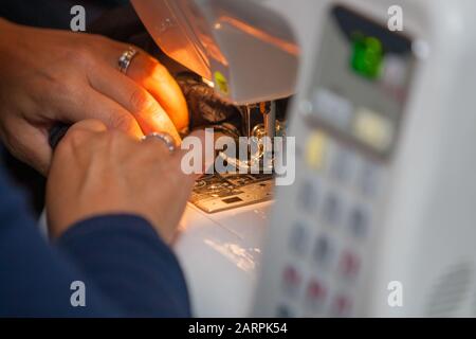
**Question:** Can you tell how far the green indicator light at column 367, row 56 is from the camera? No need to be exact.
**Answer:** roughly 0.56 meters

**Question:** What's the 3D distance the silver ring at column 163, row 139 to the green indicator light at column 367, row 56? No need to be exact.
**Answer:** roughly 0.19 meters

**Question:** Set the gripper width for the sewing machine control panel at column 341, row 167: how wide is it? No need to be exact.
**Answer:** roughly 0.04 meters

**Question:** Let me know the length of the silver ring at column 163, row 139. No need to be exact.
**Answer:** roughly 0.02 meters

